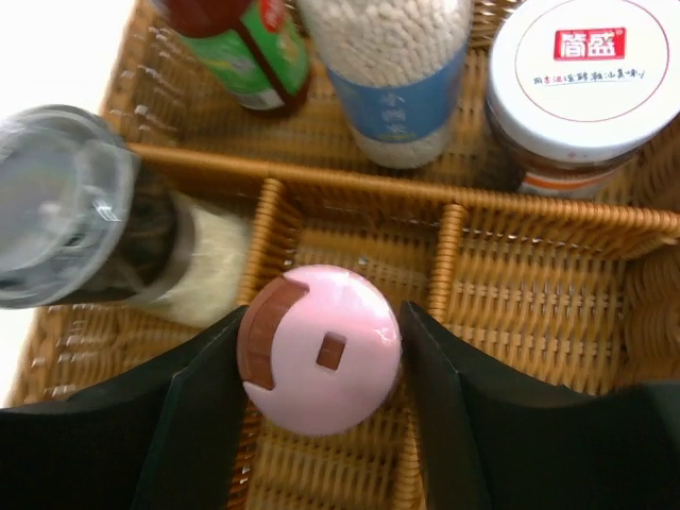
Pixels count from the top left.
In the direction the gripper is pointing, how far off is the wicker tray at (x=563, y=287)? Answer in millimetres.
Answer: 41
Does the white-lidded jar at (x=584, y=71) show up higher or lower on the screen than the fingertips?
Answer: higher
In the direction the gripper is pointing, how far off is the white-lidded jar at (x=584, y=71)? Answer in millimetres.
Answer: 48
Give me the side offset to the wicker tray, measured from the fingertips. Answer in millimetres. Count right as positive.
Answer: +116
